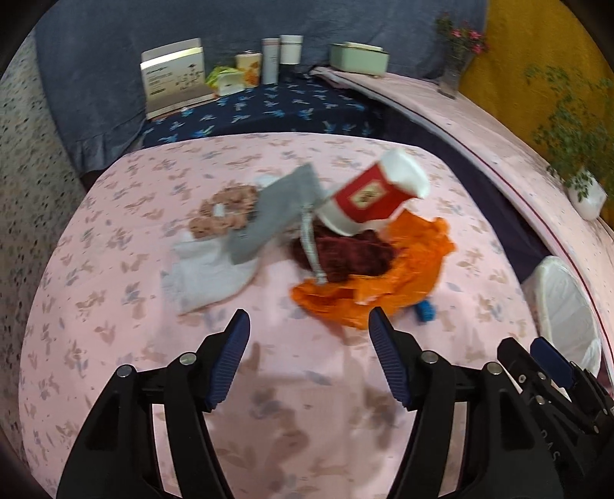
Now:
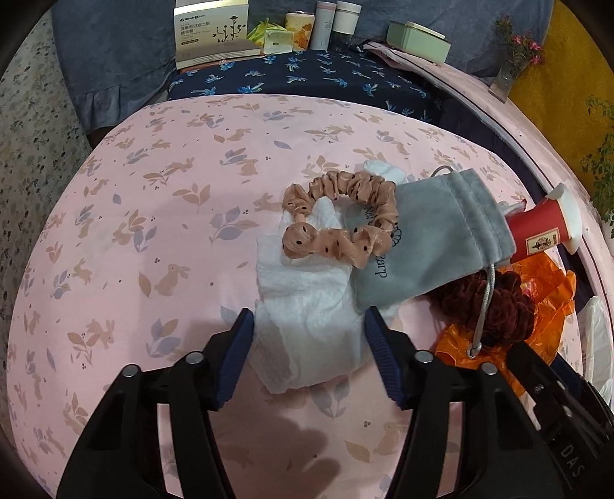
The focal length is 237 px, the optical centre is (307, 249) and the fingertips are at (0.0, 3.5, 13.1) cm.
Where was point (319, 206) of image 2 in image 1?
[215, 208]
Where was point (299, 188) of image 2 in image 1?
[207, 201]
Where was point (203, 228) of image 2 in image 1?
[158, 233]
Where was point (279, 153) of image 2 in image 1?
[206, 183]
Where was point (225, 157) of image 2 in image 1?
[174, 189]
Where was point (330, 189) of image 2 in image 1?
[224, 198]
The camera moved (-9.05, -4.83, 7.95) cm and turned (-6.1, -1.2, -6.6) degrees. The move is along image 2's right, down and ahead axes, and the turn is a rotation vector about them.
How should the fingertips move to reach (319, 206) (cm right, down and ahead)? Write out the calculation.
Same point in image 1: (215, 208)
Lens distortion: too large to triangulate
Estimated depth ≈ 14.2 cm
Right of the camera = (x - centre x) * depth / focal length = (319 - 307) * 14.2 / 237 = 0.7 cm
Down from the camera = (y - centre y) * depth / focal length = (206 - 249) * 14.2 / 237 = -2.6 cm
Offset = (right, down, depth) - fingertips = (0.7, -2.6, 14.2) - (0.0, 3.5, 13.1) = (0.7, -6.1, 1.1) cm
Between the fingers? no
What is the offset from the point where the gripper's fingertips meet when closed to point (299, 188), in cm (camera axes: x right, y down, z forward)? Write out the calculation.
Same point in image 1: (207, 201)
Lens distortion: too large to triangulate
Estimated depth ≈ 15.2 cm
Right of the camera = (x - centre x) * depth / focal length = (299 - 307) * 15.2 / 237 = -0.5 cm
Down from the camera = (y - centre y) * depth / focal length = (188 - 249) * 15.2 / 237 = -3.9 cm
Offset = (right, down, depth) - fingertips = (-0.5, -3.9, 15.2) - (0.0, 3.5, 13.1) = (-0.5, -7.4, 2.1) cm
Between the fingers? no
